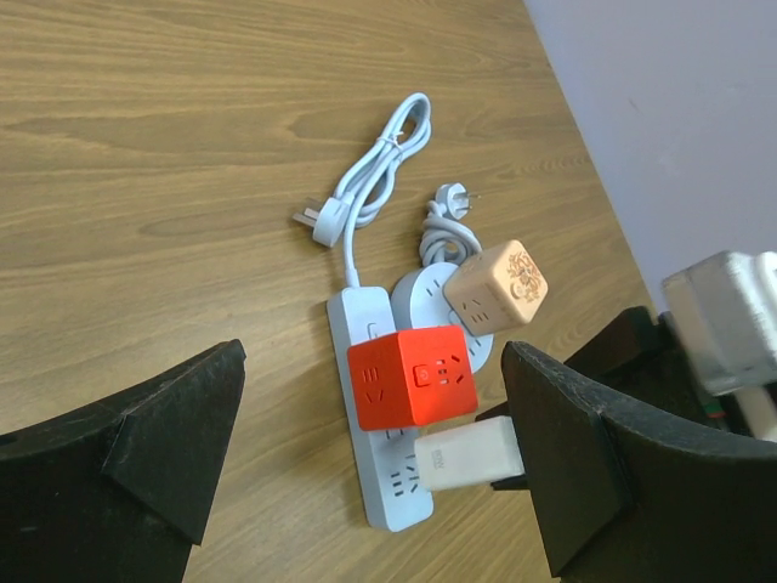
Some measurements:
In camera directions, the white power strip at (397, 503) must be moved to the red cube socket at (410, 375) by 0.8 cm to the right, 9.4 cm up and 3.8 cm back.
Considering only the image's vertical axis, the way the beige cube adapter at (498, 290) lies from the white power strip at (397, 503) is up.
